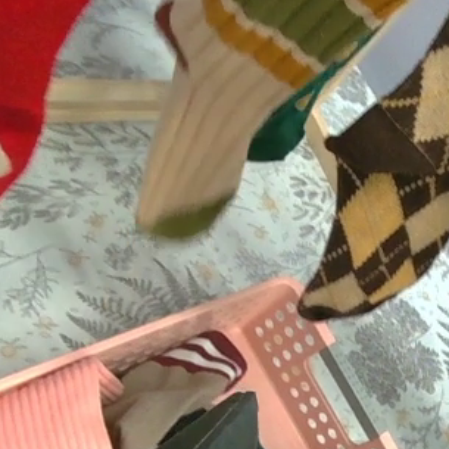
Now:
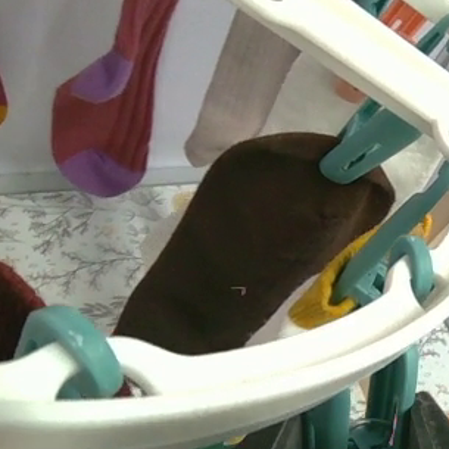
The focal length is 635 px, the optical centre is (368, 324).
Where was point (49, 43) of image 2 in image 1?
out of view
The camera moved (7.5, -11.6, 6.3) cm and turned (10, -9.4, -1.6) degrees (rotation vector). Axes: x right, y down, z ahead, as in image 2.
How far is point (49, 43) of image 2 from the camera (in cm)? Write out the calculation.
In image 1: out of view, so can't triangulate
Depth ≈ 46.4 cm
